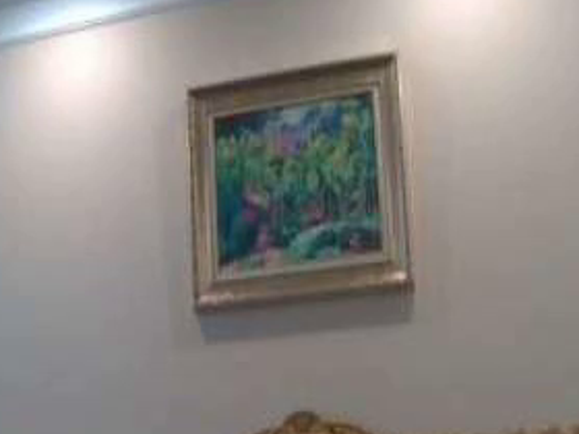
camera to the spot at pixel <166, 222> distance pls
Answer in m. Format: JSON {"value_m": 2.54}
Tell me how far it is between the spot at pixel <412, 257> and the spot at pixel <240, 170>. Answer in m. Format: JSON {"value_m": 0.66}
Depth to the spot at pixel <240, 170>, please. Answer in m. Format: JSON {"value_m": 2.53}
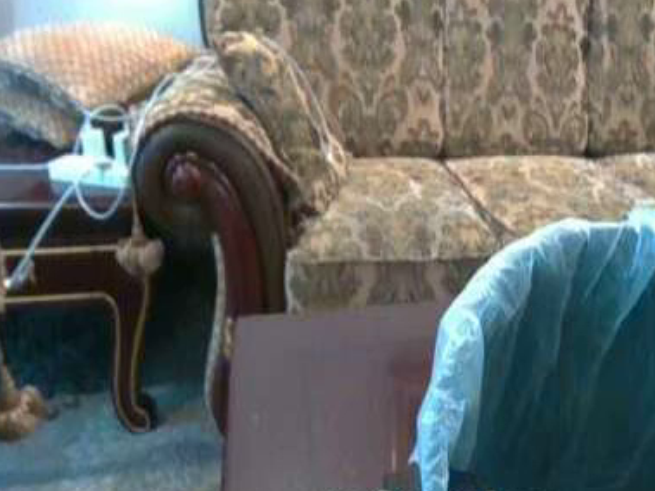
camera to the spot at pixel <272, 230> distance pls
Answer in m. Format: JSON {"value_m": 1.32}
Tell me how far it is between the spot at pixel <272, 230> and the spot at pixel <209, 265>. Answer in m. Format: JSON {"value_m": 0.20}
Depth to the spot at pixel <209, 265>, please. Answer in m. Format: JSON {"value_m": 1.43}
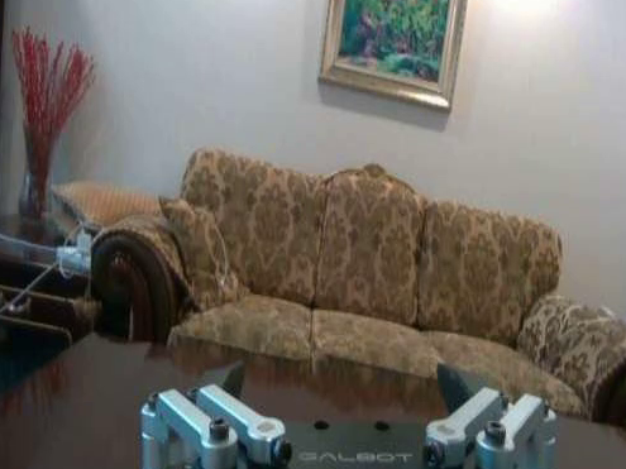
camera to the spot at pixel <216, 200> distance pls
Answer in m. Format: JSON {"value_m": 2.05}
Tell me how far it is between the spot at pixel <185, 18> and the spot at pixel <591, 333>. Answer in m. Format: JSON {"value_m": 2.33}
Depth to the spot at pixel <424, 331>, please. Answer in m. Format: JSON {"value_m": 2.01}
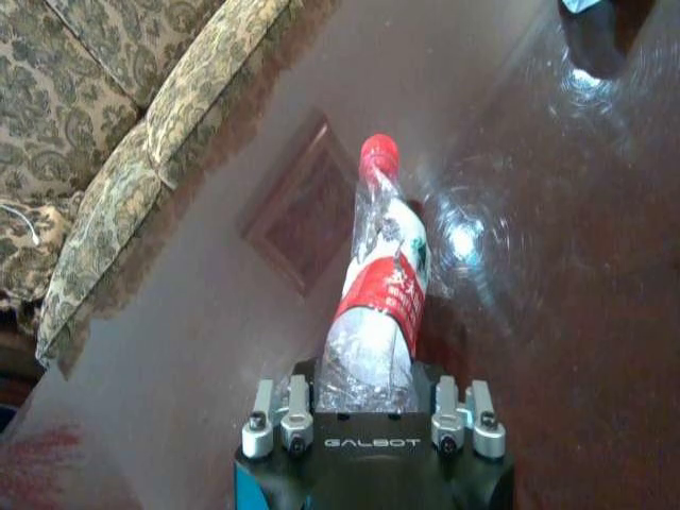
camera to the spot at pixel <69, 58> distance pls
Answer in m. Format: JSON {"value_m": 1.22}
Tell me how far it is between the spot at pixel <111, 131> and the spot at pixel <57, 407>. Answer in m. Format: JSON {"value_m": 1.05}
Depth to the spot at pixel <112, 131>, please. Answer in m. Format: JSON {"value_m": 1.30}
